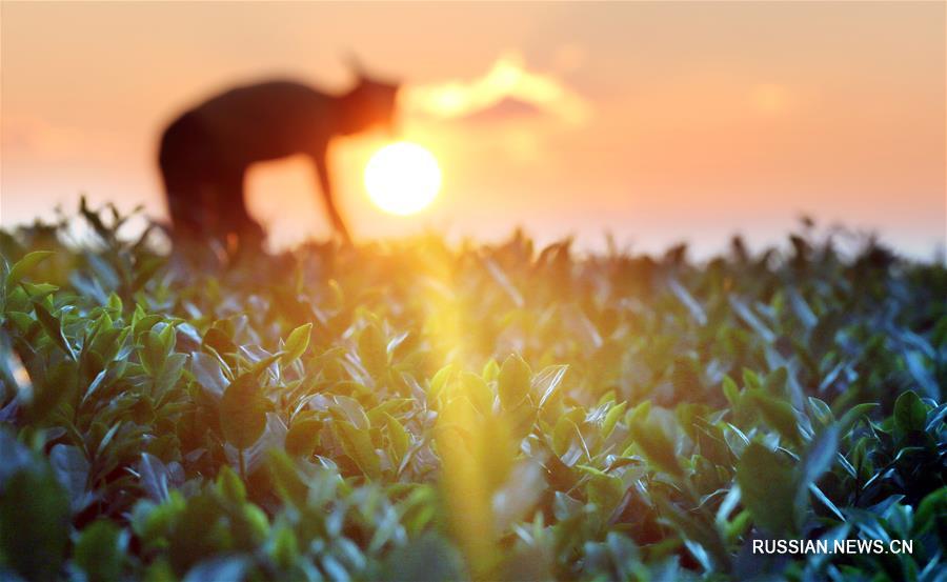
what depth is the silhouetted person at (x=256, y=138) at
(in cm) Tell me briefly. -> 431 centimeters.
